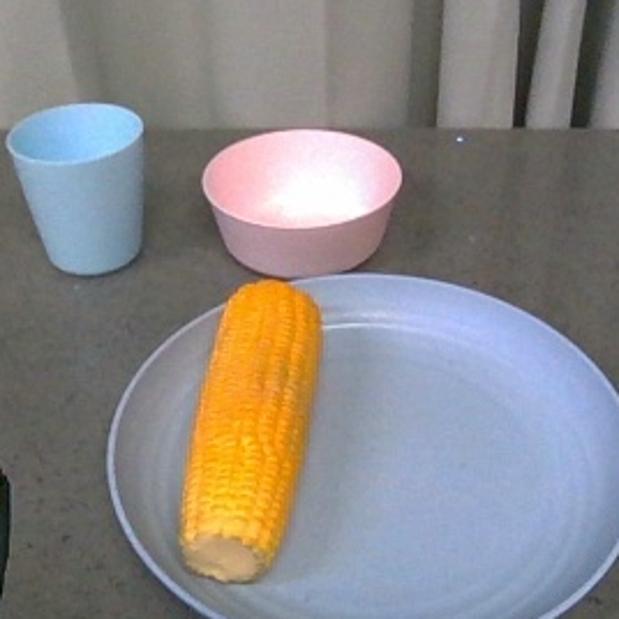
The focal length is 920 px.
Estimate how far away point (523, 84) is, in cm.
70.7
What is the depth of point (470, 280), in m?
0.543
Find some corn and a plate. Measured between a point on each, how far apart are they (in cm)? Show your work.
Corn: pixel (250, 433), depth ≈ 37.2 cm
Plate: pixel (465, 504), depth ≈ 39.2 cm
Gap across the image ≈ 9.6 cm
Depth gap = 39.2 − 37.2 = 2.0 cm
Distance = √(gap across the image² + depth gap²) = √(9.6² + 2.0²) = 9.8 cm
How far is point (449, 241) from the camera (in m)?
0.581
